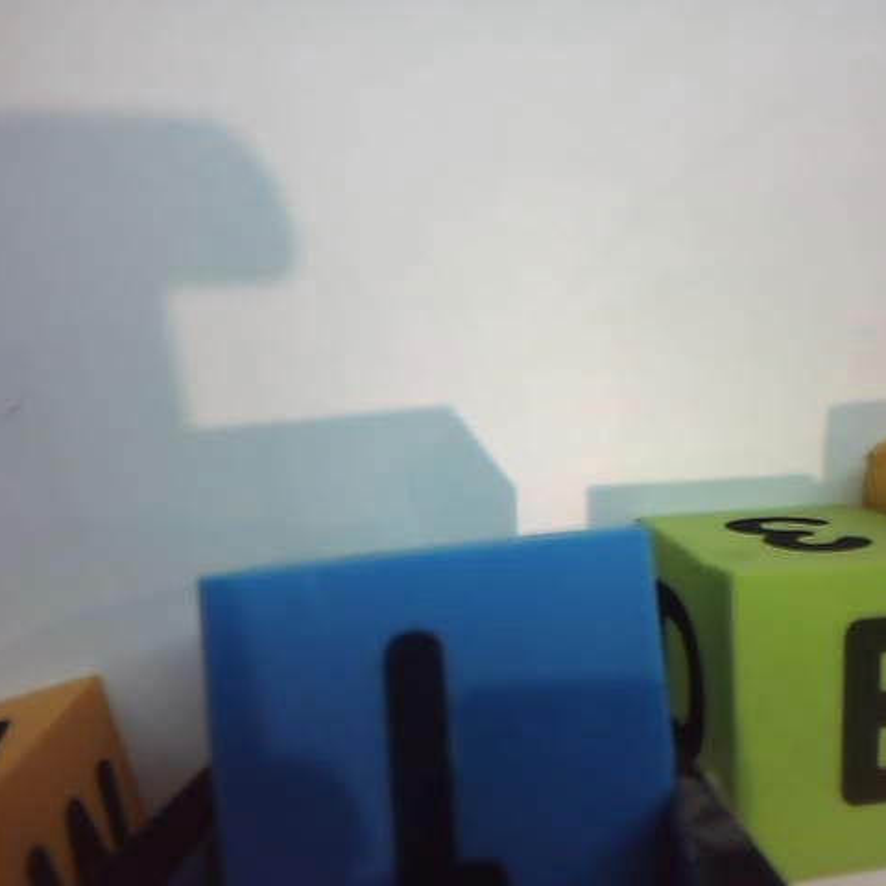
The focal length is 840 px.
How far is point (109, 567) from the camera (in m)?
0.159
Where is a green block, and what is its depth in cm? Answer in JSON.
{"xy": [844, 637], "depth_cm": 13.2}
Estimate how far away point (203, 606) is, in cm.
8.7
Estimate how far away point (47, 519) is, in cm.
15.6
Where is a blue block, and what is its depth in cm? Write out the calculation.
Position in the image: (434, 718)
Opposite edges: (212, 744), (666, 704)
Apparent span = √((666 - 212)² + (744 - 704)²) = 456 px
Real span ≈ 4.9 cm
Depth = focal length · real span / apparent span = 840 · 4.9 / 456 = 9.0 cm
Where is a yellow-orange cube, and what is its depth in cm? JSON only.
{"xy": [35, 802], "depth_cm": 12.6}
